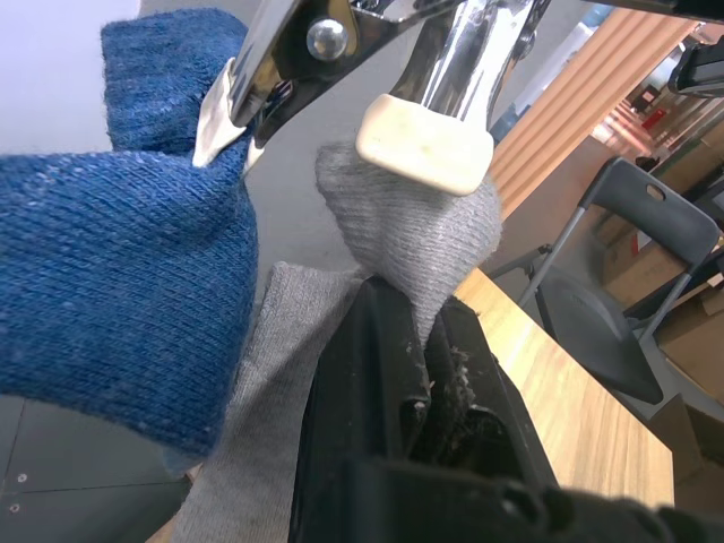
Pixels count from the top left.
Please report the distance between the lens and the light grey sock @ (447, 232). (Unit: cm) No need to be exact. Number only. 7
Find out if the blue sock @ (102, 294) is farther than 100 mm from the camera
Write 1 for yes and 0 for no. 0
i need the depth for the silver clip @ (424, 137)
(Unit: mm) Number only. 64
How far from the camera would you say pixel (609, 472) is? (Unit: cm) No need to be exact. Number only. 41
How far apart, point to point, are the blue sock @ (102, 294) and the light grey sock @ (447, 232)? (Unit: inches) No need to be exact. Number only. 2
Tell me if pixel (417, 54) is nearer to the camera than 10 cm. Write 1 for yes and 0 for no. 1
